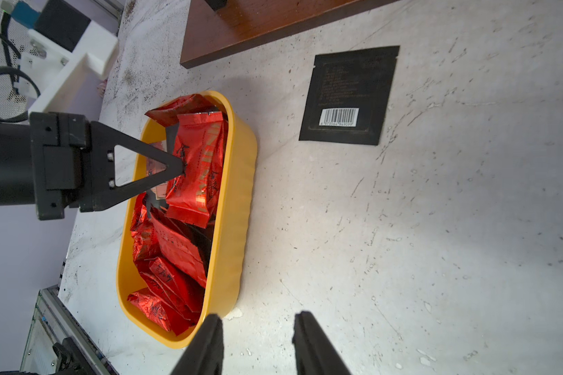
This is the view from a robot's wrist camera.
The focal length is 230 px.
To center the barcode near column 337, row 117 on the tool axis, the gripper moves 77 mm to the right and 49 mm up.
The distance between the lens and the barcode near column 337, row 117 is 227 mm.
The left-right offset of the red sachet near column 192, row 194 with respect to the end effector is 62 mm to the left.
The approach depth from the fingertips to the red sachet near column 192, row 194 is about 132 mm.
